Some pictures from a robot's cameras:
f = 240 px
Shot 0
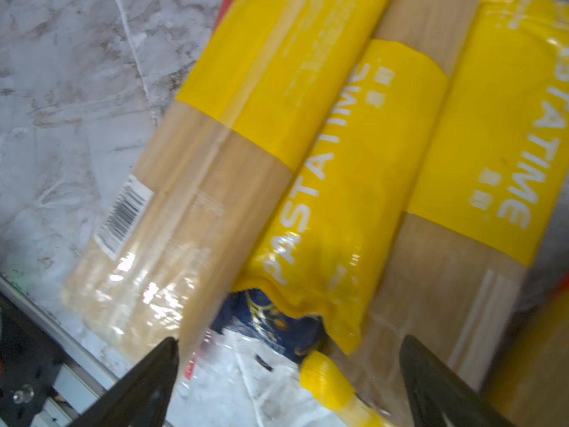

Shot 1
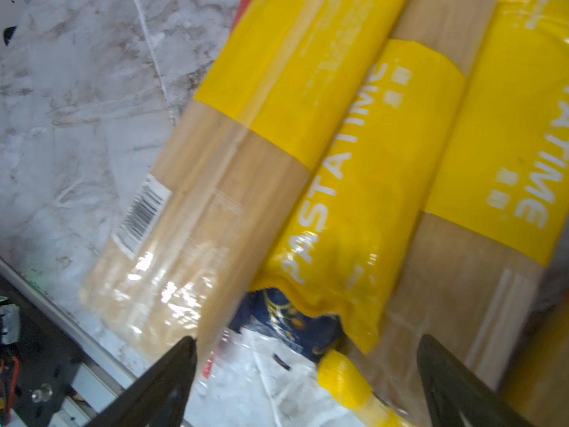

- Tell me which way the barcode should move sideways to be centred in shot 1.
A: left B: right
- B
